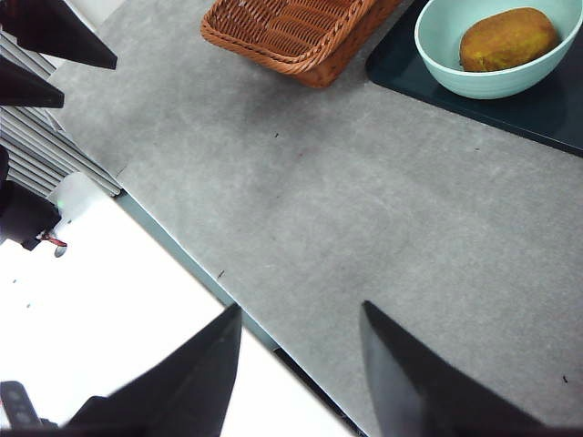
Measured along the approach axis, the fingertips are short of the golden fruit at (x=508, y=38) by 10 in.
Measured left/right from the fingertips, the golden fruit at (x=508, y=38) sits 6 in to the right.
Aligning the fingers with the golden fruit at (x=508, y=38), as seen in the wrist camera, takes a vertical move of 3 in up.
